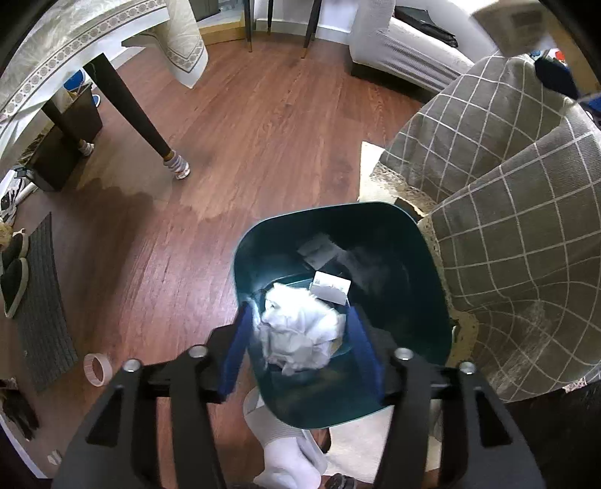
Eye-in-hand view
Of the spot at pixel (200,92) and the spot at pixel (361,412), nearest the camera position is the spot at pixel (361,412).
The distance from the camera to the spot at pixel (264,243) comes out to eleven inches.
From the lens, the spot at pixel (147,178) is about twenty-two inches away.
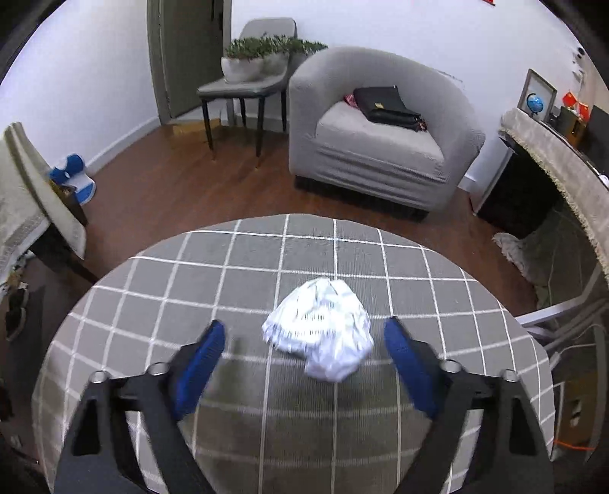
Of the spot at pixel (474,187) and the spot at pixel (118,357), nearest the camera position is the spot at pixel (118,357).
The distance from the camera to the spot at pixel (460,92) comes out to twenty-five inches.
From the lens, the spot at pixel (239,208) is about thirty-seven inches away.
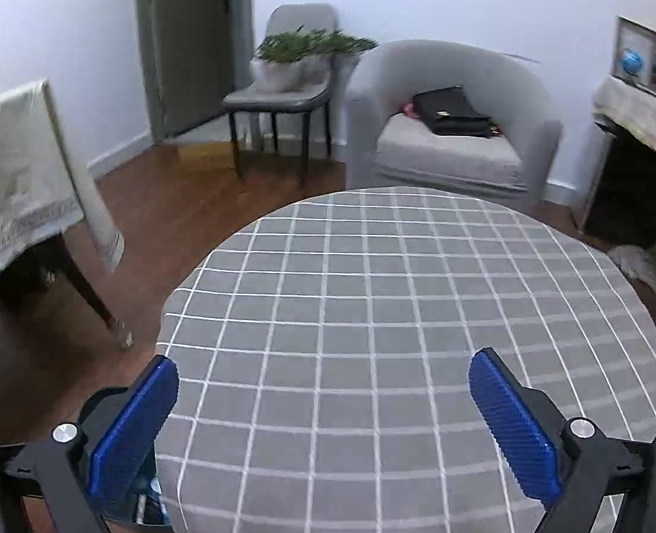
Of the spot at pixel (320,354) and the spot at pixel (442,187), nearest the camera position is the spot at pixel (320,354).
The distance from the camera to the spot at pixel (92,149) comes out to seventy inches.
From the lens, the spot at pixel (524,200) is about forty-two inches away.
